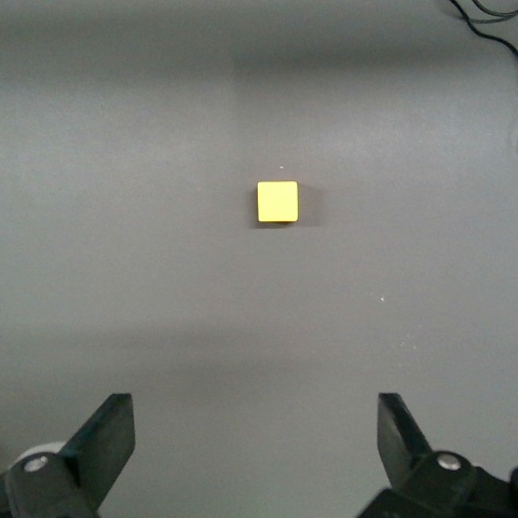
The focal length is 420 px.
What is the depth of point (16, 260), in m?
0.62
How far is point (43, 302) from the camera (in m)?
0.63
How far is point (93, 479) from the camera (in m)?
0.12
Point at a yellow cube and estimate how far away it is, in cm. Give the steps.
Pixel: (277, 196)
Opposite edges: (278, 181), (278, 221)
Size in pixels = 221 - 181 = 40 px
Physical size ~ 5.1 cm
Distance from the camera = focal length * physical size / size in pixels = 420 * 5.1 / 40 = 53.5 cm
